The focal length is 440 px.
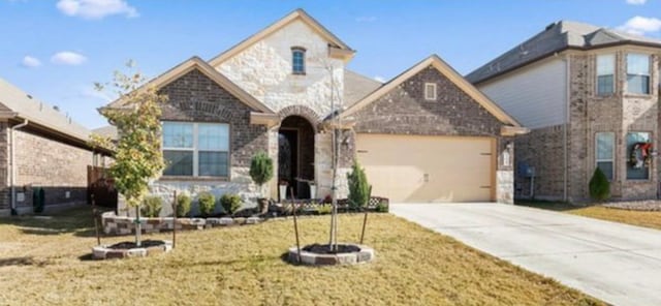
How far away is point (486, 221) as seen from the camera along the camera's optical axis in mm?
11695

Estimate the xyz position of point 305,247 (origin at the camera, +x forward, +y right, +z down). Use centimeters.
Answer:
(805, -46, 172)

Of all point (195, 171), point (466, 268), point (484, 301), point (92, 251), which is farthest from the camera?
point (195, 171)

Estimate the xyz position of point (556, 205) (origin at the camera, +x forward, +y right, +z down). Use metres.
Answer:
(16.55, 8.44, 1.95)

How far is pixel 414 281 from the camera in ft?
21.2

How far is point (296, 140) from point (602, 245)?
1099cm

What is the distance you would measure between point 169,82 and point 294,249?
718cm

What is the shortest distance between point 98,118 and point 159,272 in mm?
6692

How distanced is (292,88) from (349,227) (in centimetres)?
665

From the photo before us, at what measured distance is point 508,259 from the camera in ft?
25.2

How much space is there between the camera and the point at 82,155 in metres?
21.7

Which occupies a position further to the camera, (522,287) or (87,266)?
(87,266)

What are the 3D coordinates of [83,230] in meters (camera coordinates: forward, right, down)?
(11.89, -6.64, 2.07)

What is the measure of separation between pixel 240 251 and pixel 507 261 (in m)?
4.81

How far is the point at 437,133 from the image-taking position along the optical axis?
15.9 m

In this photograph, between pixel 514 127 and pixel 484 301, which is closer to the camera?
pixel 484 301

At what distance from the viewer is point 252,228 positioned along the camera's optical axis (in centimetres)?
1069

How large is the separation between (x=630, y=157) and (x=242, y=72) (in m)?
15.0

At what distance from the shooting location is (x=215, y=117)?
12.9m

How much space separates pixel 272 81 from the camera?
15.3m

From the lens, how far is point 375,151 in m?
15.4

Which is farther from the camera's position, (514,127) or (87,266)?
(514,127)

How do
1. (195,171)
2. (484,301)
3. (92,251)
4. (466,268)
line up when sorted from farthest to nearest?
(195,171)
(92,251)
(466,268)
(484,301)
